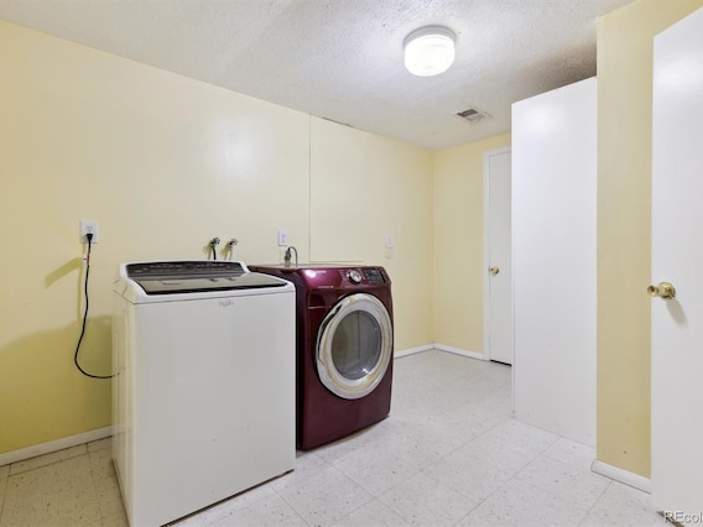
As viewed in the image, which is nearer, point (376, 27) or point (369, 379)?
point (376, 27)

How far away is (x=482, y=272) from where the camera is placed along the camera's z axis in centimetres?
334

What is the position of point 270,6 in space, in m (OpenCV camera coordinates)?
(-0.35, -1.12, 1.56)

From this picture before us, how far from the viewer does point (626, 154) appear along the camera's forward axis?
5.05 feet

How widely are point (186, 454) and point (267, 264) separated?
1391mm

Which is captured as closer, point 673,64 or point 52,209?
point 673,64

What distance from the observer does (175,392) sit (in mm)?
1281

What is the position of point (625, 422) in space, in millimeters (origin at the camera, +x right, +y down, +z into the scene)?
(1168, 677, 1543)

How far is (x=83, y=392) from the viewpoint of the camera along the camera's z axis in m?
1.86

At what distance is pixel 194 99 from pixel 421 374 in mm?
2558

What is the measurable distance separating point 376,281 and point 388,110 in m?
1.40

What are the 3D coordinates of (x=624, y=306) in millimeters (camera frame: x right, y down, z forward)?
(1170, 183, 1553)

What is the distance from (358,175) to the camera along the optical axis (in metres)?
3.11

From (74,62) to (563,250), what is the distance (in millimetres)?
2719

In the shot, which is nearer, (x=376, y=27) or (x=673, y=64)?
(x=673, y=64)

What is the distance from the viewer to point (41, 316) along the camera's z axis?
1753 millimetres

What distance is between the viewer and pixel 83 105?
6.04ft

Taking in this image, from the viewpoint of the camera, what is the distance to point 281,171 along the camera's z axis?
8.52 feet

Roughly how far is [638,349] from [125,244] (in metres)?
2.51

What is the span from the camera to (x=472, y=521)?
131 centimetres

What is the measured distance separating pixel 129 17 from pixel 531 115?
6.86ft
